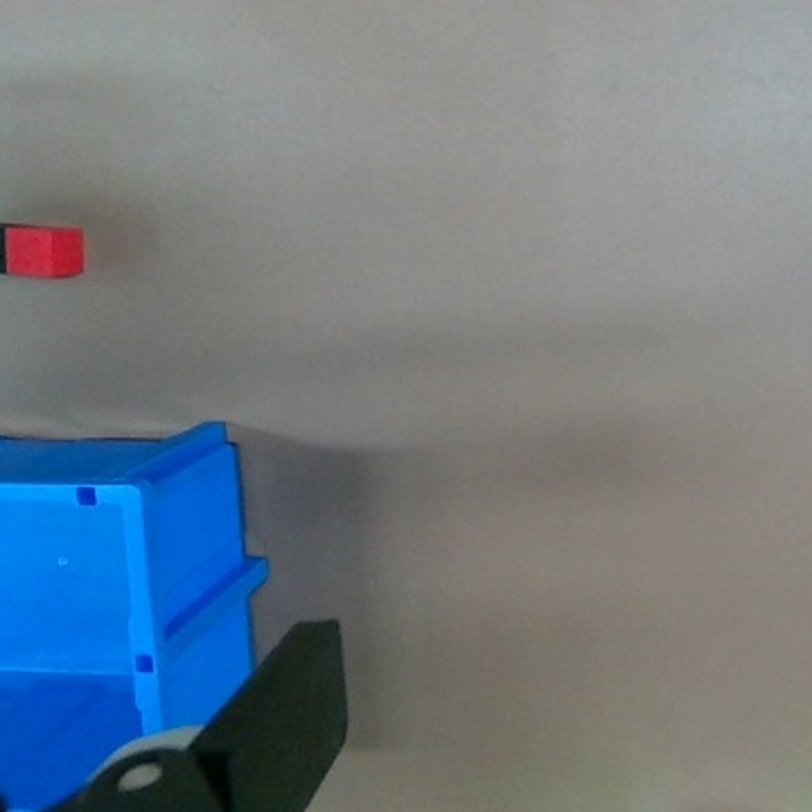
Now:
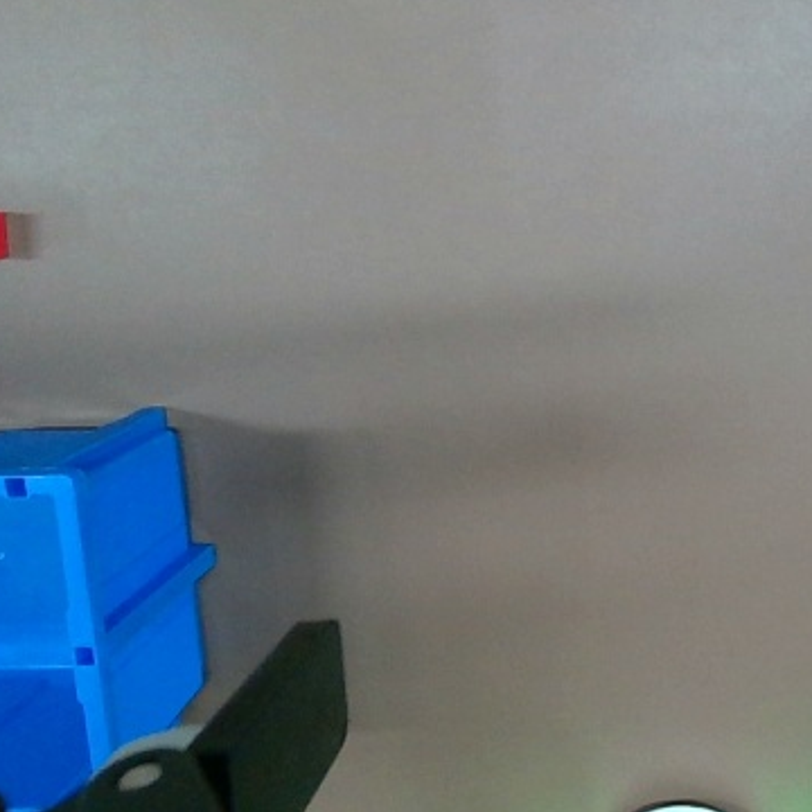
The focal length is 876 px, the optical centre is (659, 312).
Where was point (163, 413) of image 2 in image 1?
[223, 428]
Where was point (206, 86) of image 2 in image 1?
[276, 111]
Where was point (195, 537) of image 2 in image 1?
[249, 550]
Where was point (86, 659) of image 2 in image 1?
[146, 667]
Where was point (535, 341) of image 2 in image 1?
[587, 366]
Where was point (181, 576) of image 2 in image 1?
[236, 588]
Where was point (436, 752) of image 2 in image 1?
[477, 773]
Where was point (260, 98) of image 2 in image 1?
[327, 123]
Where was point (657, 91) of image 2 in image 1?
[714, 122]
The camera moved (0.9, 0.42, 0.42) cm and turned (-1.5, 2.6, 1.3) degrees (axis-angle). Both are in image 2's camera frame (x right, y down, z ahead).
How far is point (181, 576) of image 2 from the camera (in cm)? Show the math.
Same point in image 1: (236, 588)
Lens distortion: small
With the camera's turn undone = (236, 588) rotated by (1.5, -2.6, -1.3) degrees = (196, 579)
Parallax in x = 196 − 181 = 15 px
Pixels from centre = 196 − 659 = -463 px
Depth = (focal length × move right − pixels from centre × move ahead) / parallax = (876 × 0.9 − (-463) × 0.42) / 15 = (788.4 − (-194.46)) / 15 = 982.86 / 15 = 65.5 cm
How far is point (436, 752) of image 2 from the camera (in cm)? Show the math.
Same point in image 1: (477, 773)
Lens distortion: small
With the camera's turn undone = (477, 773) rotated by (1.5, -2.6, -1.3) degrees = (448, 753)
Parallax in x = 448 − 436 = 12 px
Pixels from centre = 448 − 659 = -211 px
Depth = (focal length × move right − pixels from centre × move ahead) / parallax = (876 × 0.9 − (-211) × 0.42) / 12 = (788.4 − (-88.62)) / 12 = 877.02 / 12 = 73.1 cm
